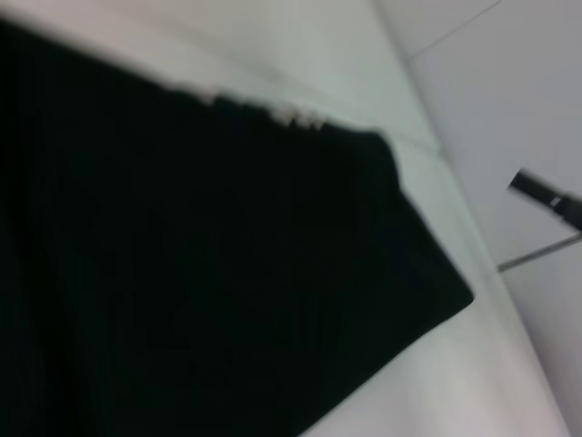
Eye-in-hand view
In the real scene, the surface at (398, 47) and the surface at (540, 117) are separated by 25 cm, point to point.
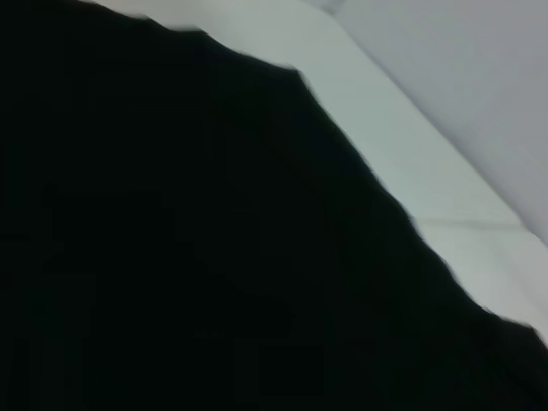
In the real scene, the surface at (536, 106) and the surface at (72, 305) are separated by 78 cm, point to point.
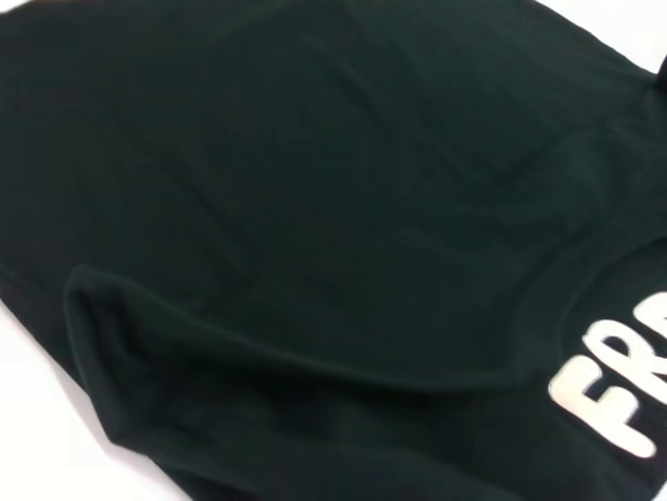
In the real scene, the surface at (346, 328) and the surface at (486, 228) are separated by 11 cm, point to point.
